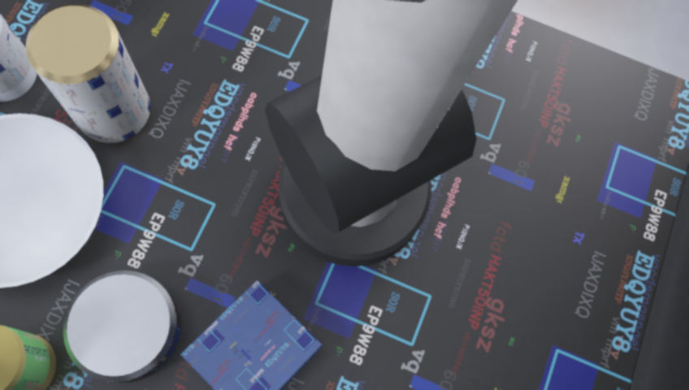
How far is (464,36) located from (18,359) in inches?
15.15

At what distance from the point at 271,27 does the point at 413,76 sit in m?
0.39

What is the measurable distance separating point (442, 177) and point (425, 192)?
0.05 meters

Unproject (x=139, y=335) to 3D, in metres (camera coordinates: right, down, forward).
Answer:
(-0.157, 0.107, 0.512)

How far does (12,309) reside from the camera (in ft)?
1.79

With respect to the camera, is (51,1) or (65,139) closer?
(65,139)

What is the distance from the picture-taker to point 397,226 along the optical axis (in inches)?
21.77

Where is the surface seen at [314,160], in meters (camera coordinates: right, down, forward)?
(-0.018, -0.021, 0.401)

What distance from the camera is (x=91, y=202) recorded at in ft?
1.83

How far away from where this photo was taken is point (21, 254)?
1.819 ft

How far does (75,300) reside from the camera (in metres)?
0.52

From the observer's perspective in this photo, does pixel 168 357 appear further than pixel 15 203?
No

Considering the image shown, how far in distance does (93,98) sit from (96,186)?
0.08 metres

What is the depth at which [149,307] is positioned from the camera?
1.703 ft

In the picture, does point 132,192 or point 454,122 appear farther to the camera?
point 132,192

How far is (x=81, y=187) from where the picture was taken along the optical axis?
22.44 inches

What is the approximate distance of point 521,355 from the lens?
1.845 ft
